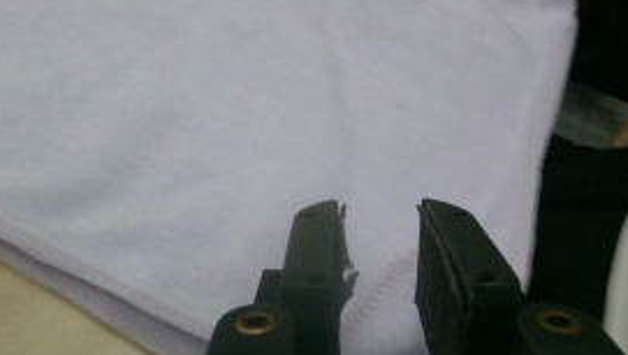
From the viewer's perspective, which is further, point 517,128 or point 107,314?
point 517,128

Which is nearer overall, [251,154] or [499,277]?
[499,277]

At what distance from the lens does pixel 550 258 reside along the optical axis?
28.6 centimetres

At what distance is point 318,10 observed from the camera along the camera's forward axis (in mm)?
292

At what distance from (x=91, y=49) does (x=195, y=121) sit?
0.203ft

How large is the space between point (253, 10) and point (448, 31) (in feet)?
0.38

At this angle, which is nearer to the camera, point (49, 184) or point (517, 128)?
point (49, 184)

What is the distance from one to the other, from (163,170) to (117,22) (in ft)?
0.31

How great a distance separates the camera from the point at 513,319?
0.07 metres

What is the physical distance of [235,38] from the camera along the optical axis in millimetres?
262

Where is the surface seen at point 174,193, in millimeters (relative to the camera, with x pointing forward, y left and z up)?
(193, 53, -6)

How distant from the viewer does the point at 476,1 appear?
0.34 meters

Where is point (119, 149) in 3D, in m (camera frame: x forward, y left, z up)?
(0.201, 0.076, 0.011)

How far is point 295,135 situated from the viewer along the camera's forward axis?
0.737ft

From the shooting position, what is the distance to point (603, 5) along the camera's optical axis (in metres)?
0.44

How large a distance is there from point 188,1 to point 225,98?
73 mm

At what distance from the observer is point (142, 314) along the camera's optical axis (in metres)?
0.16
